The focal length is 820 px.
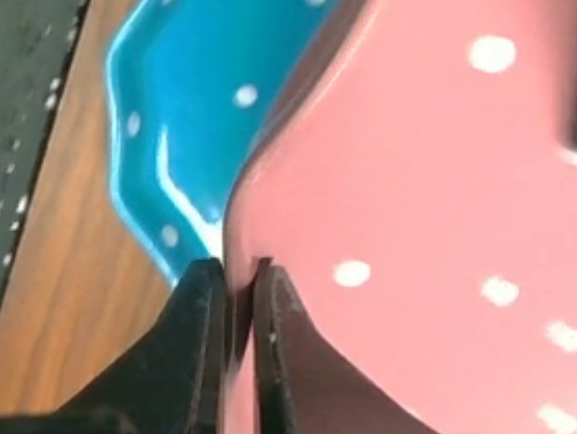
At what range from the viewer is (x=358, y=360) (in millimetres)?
182

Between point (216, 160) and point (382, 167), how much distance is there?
5.72 inches

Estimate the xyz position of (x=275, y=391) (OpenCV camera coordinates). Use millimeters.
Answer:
(-1, 18, 86)

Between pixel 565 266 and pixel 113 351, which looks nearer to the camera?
pixel 565 266

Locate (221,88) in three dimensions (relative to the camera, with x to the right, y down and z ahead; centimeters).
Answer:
(-2.4, -4.6, 29.0)

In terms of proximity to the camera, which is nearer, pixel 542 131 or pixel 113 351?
pixel 542 131

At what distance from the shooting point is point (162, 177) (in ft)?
0.974

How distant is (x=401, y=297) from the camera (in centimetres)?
18.0

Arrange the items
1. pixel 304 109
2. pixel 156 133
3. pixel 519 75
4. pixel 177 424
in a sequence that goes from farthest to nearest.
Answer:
pixel 156 133, pixel 519 75, pixel 304 109, pixel 177 424

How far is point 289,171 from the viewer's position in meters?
0.149

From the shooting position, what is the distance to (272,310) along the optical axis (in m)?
0.113

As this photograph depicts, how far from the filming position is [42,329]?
1.064 feet

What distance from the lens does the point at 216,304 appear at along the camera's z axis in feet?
0.384

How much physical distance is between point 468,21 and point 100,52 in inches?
6.58

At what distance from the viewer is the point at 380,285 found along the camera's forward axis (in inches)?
6.91

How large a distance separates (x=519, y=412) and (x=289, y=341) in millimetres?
134

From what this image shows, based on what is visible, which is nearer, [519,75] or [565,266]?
[519,75]

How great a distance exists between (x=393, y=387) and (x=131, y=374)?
11.1 cm

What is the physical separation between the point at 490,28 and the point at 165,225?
167mm

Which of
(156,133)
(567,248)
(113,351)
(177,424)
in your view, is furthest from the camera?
(113,351)

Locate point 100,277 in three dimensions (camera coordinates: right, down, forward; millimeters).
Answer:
(-74, 24, 320)

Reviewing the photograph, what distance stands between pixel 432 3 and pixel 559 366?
10.8cm

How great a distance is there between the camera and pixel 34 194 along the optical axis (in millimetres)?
304
